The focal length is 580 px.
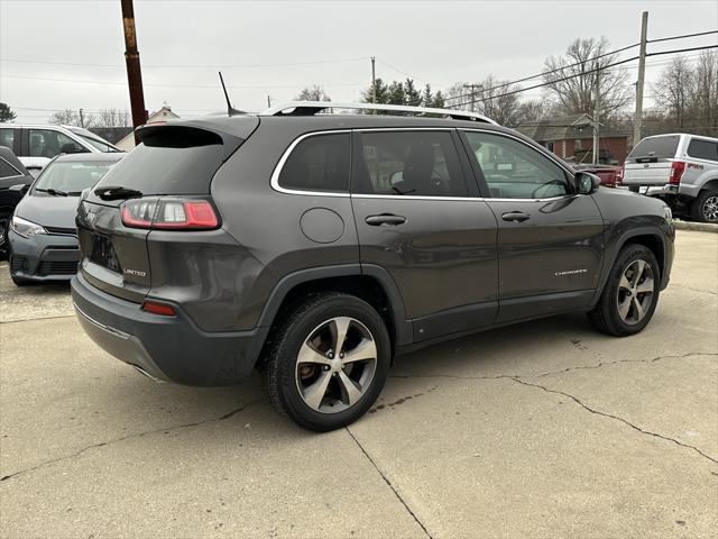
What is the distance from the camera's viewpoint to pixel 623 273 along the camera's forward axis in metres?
4.58

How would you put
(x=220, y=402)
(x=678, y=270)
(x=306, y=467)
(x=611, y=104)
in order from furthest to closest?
(x=611, y=104)
(x=678, y=270)
(x=220, y=402)
(x=306, y=467)

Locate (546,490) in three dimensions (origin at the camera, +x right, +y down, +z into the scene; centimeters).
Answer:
(85, 100, 266)

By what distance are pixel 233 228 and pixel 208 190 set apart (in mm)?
228

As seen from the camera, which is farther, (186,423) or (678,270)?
(678,270)

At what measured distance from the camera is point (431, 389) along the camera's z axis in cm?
378

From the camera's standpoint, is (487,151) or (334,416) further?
(487,151)

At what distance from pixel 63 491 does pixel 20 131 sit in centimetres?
1063

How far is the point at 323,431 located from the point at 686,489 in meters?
1.77

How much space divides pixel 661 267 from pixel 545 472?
2.85 metres

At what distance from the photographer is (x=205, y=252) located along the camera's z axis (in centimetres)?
271

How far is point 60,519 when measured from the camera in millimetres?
2471

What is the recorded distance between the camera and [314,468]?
2.85 meters

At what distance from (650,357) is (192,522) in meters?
3.43

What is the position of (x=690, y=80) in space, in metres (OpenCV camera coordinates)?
(32.29, -18.41, 56.88)

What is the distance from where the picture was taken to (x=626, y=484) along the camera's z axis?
2.70 meters

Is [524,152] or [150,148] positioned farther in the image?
[524,152]

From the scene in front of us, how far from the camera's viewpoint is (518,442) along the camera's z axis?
307cm

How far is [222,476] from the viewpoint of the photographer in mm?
2789

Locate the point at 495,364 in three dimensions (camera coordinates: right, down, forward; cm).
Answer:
(98, 68, 420)

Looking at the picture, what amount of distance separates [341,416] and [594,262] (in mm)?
2323

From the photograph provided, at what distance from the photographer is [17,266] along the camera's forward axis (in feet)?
21.1

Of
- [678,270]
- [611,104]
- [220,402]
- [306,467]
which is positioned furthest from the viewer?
[611,104]
